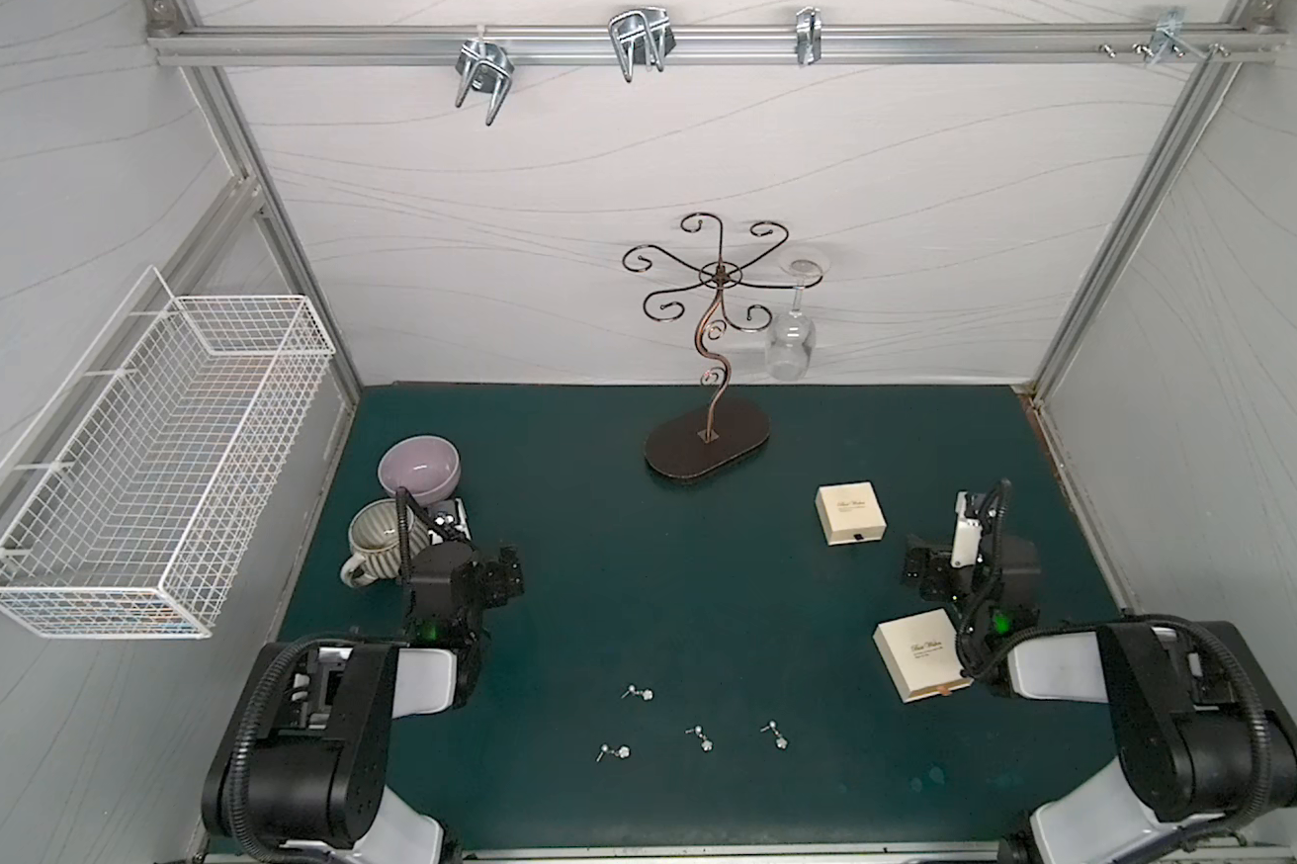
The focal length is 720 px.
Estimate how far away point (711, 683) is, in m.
0.907
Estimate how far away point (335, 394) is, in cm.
123.1
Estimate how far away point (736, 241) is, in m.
0.984
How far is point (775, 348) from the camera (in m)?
1.010
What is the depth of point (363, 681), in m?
0.490
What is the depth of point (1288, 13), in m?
0.789
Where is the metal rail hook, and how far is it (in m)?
(808, 42), 0.802 m
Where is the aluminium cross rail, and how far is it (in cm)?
(694, 43), 80.9 cm
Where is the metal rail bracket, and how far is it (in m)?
(1169, 34), 0.787 m
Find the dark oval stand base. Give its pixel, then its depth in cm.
(690, 443), 114.3 cm
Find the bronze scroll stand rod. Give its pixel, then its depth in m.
(726, 380), 1.076 m
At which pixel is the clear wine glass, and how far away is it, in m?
(794, 336), 0.983 m
